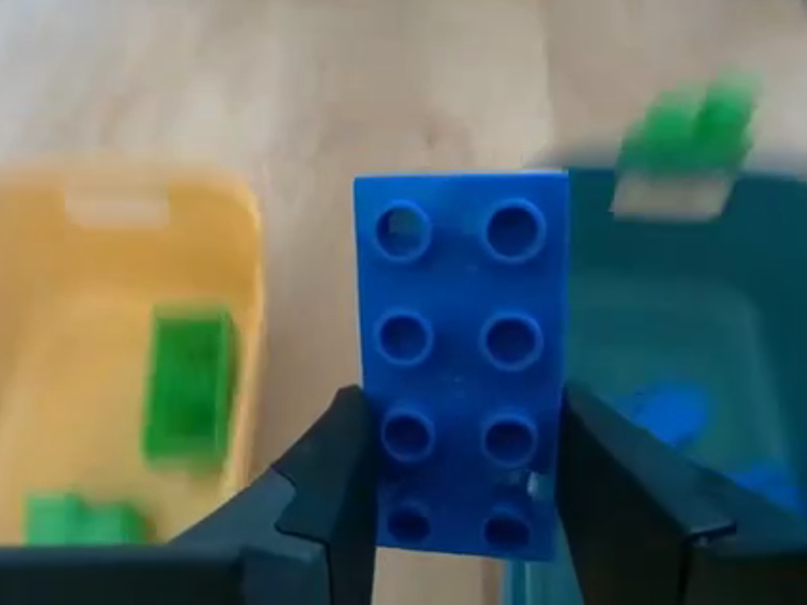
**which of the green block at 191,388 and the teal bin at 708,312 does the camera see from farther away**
The teal bin.

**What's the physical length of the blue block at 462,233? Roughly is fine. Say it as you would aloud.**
Six centimetres.

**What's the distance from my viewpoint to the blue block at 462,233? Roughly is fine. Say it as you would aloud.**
Nine centimetres.

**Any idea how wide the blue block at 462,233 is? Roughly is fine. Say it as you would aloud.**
Three centimetres.

